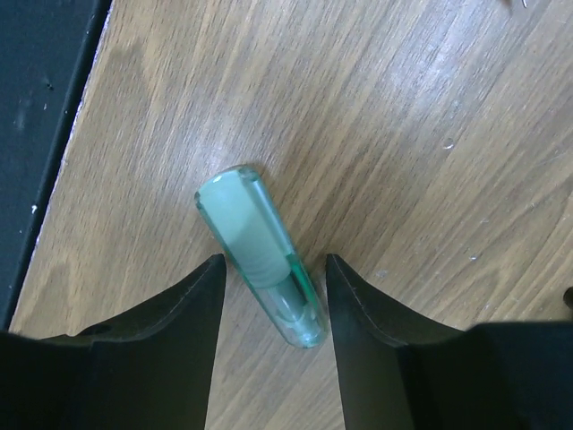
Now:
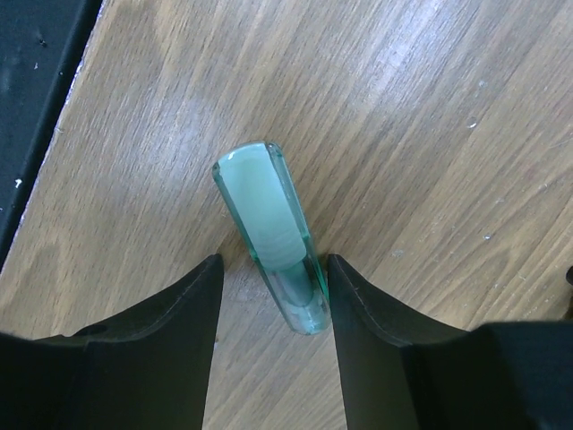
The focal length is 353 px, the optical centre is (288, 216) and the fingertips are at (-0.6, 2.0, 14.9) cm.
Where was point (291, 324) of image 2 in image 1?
[285, 338]
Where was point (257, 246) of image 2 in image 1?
[243, 266]
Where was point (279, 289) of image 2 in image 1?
[271, 305]
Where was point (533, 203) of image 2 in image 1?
[520, 223]
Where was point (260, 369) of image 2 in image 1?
[254, 383]
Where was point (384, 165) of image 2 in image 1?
[362, 187]
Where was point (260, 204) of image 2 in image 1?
[240, 228]
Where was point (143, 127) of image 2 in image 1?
[136, 157]
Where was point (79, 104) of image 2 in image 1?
[81, 138]
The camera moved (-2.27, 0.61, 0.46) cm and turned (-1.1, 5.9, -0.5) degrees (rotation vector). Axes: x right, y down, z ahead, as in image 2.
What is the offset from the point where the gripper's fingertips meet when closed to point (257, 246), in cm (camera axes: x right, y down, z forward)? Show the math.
Same point in image 1: (243, 266)
Lens distortion: small
Without the rotation = (243, 266) rotated by (1.1, -5.9, 0.5) degrees = (205, 259)
Shift in x = 205 - 257 = -52 px
Pixels from centre = 205 - 288 = -83 px
Depth = (focal length · move right - pixels from centre · move ahead) / shift = (353 · (-2.27) - (-83) · 0.46) / (-52) = (-801.31 - (-38.18)) / (-52) = -763.13 / (-52) = 14.7 cm
Right of the camera = (x - centre x) · depth / focal length = (257 - 288) · 14.7 / 353 = -1.3 cm
Down from the camera = (y - centre y) · depth / focal length = (246 - 216) · 14.7 / 353 = 1.2 cm
From the fingertips = (right, down, depth) - fingertips = (-1.3, 1.2, 14.7) - (-0.6, 2.0, 14.9) = (-0.7, -0.8, -0.2) cm
Is that point where the fingertips would close? yes
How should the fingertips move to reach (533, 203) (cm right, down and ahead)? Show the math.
Same point in image 1: (520, 223)
Lens distortion: small
Without the rotation = (520, 223) rotated by (1.1, -5.9, 0.5) degrees = (471, 218)
Shift in x = 471 - 533 = -62 px
Pixels from centre = 471 - 288 = 183 px
Depth = (focal length · move right - pixels from centre · move ahead) / shift = (353 · (-2.27) - 183 · 0.46) / (-62) = (-801.31 - 84.18) / (-62) = -885.49 / (-62) = 14.3 cm
Right of the camera = (x - centre x) · depth / focal length = (533 - 288) · 14.3 / 353 = 9.9 cm
Down from the camera = (y - centre y) · depth / focal length = (203 - 216) · 14.3 / 353 = -0.5 cm
From the fingertips = (right, down, depth) - fingertips = (9.9, -0.5, 14.3) - (-0.6, 2.0, 14.9) = (10.5, -2.5, -0.6) cm
Is that point where the fingertips would close? no
